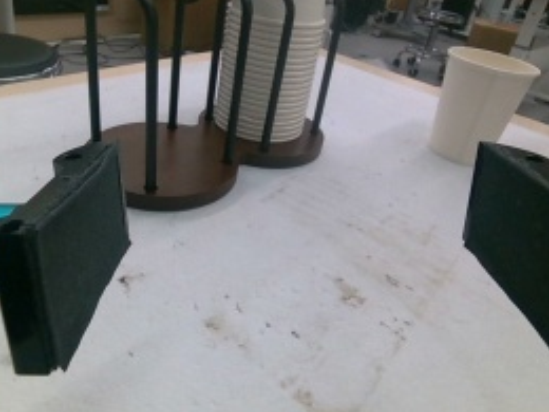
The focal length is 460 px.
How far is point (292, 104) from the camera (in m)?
0.354
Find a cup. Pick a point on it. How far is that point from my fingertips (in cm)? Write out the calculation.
Where the fingertips would meet: at (294, 192), depth ≈ 11.4 cm
Cup: at (486, 81), depth ≈ 37.8 cm
Ahead = object depth - fingertip depth = 37.8 - 11.4 = 26.4 cm
Right of the fingertips ≈ 18.1 cm
Down from the fingertips ≈ -7.5 cm
Total distance = √(ahead² + right² + down²) = √(26.4² + 18.1² + (-7.5)²) = 32.9 cm
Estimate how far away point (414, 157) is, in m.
0.415
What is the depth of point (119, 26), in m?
2.872
